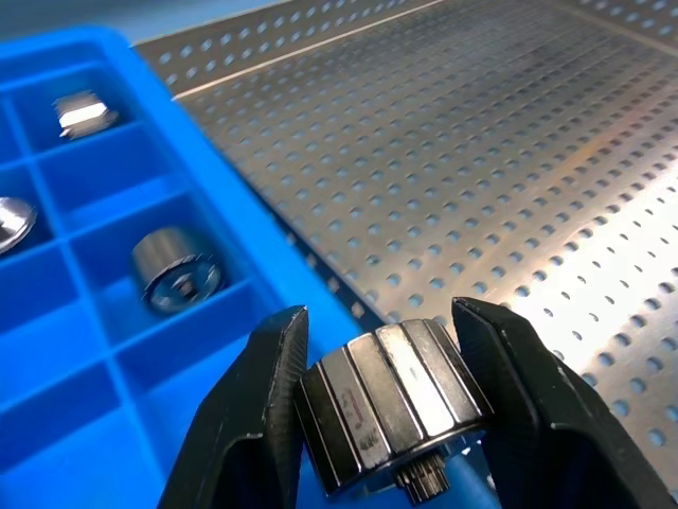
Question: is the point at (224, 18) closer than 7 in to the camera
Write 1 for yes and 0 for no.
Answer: 0

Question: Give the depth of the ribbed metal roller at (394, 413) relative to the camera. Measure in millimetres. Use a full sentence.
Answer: Seen from the camera, the ribbed metal roller at (394, 413) lies at a depth of 75 mm.

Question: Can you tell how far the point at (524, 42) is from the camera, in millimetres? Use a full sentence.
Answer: In camera coordinates, the point at (524, 42) has a depth of 408 mm.

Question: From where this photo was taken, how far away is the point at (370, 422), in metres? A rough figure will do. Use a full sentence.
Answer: The point at (370, 422) is at a depth of 0.08 m.

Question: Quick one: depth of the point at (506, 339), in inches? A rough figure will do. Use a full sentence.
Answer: Relative to the camera, the point at (506, 339) sits at a depth of 3 in.

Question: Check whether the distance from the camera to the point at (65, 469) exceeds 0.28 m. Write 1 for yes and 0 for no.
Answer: 0

